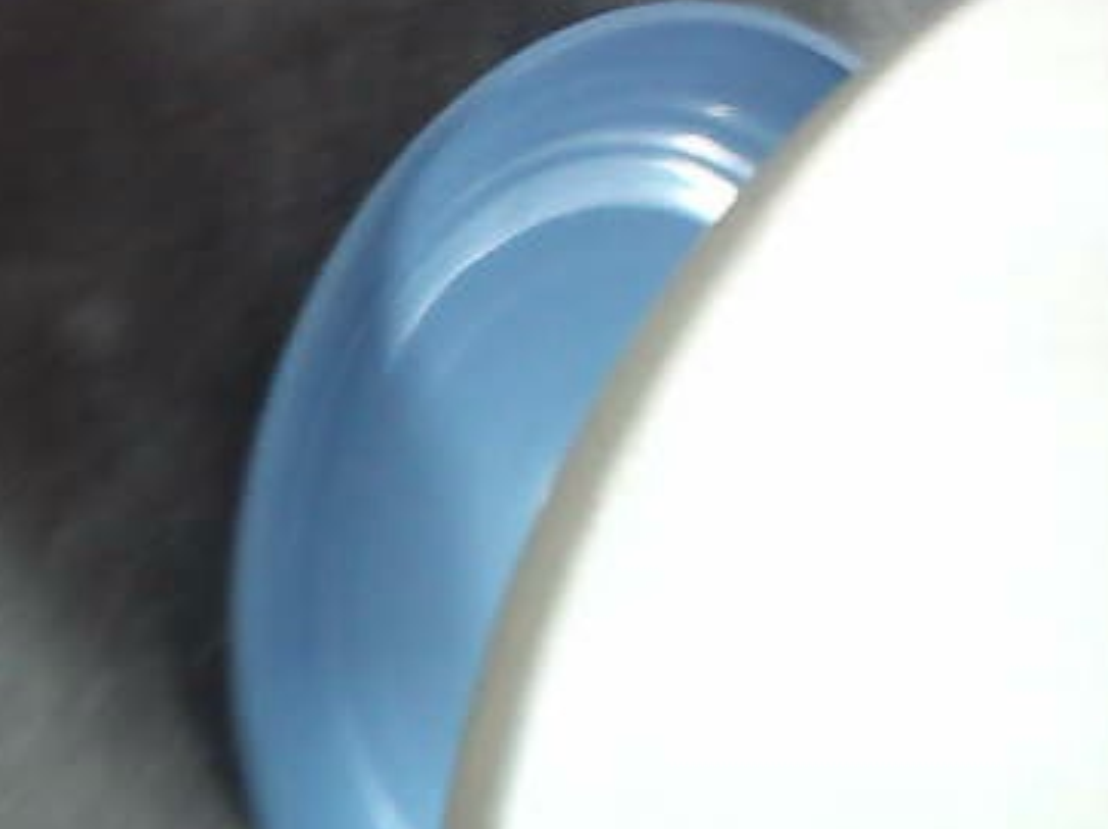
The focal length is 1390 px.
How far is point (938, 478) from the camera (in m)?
0.143
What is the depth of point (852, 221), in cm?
12.2
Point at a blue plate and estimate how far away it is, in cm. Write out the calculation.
Position in the image: (469, 313)
Endpoints: (258, 817), (670, 4)
Span in the image = √((670 - 258)² + (817 - 4)²) = 911 px
Actual span ≈ 15.1 cm
Distance from the camera = focal length · actual span / span in the image = 1390 · 15.1 / 911 = 23.0 cm
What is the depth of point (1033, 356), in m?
0.147
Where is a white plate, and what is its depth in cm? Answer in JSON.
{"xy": [925, 784], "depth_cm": 15.1}
